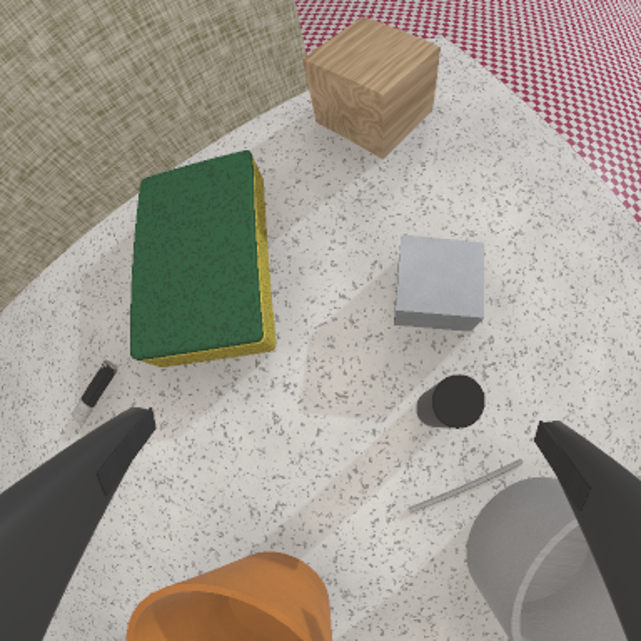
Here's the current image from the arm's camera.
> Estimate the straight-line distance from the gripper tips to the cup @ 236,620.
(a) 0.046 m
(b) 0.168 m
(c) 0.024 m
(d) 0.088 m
b
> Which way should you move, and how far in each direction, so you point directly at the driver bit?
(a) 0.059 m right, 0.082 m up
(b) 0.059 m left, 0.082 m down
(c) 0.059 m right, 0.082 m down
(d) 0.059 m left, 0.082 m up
c
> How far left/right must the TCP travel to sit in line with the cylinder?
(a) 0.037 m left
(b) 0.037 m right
b
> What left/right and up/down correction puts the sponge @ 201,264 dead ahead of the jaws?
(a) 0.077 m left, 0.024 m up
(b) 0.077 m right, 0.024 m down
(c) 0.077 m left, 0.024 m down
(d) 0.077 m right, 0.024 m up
a
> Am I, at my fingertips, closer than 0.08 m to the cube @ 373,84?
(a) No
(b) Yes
a
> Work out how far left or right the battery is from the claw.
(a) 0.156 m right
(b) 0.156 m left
b
